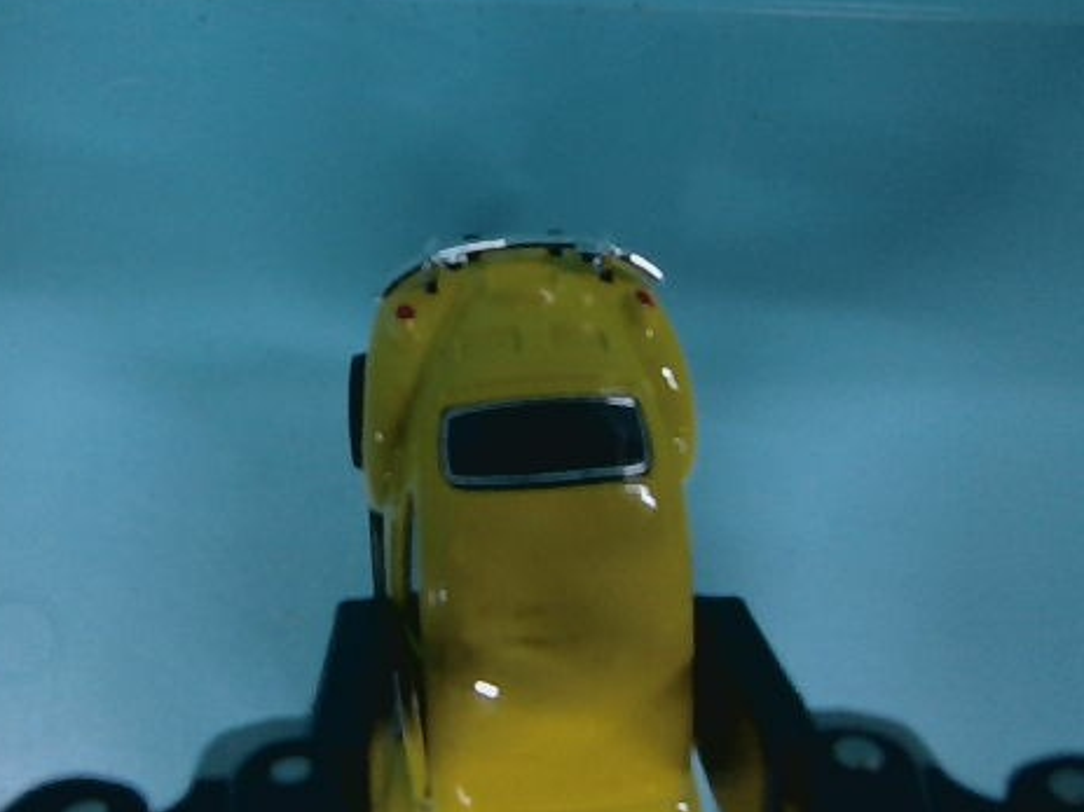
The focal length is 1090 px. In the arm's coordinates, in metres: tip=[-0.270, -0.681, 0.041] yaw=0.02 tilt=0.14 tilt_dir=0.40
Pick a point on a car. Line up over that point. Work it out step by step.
Car: at (525, 427)
Going straight down, the gripper lands at: (499, 579)
Gap right in the image ≈ -0.005 m, ignoring height (the point only appears right of the landing spot because of the viewpoint)
Gap up in the image ≈ 0.039 m
Image right, in the arm's axes = (cos(yaw), sin(yaw)) = (cos(0.02), sin(0.02)) = (1.000, 0.020)
Image up, in the arm's axes = (-sin(yaw), cos(yaw)) = (-0.020, 1.000)
Move = gap right × image right + gap up × image up = -0.005 × (1.000, 0.020) + 0.039 × (-0.020, 1.000) = (-0.006, 0.039) m
New position = tip + move = (-0.270, -0.681) + (-0.006, 0.039) = (-0.276, -0.642) m
Length of the move = √((-0.006)² + 0.039²) = 0.039 m
Lined up before the move (within 0.02 m)? 0.039 ≥ 0.02, so no
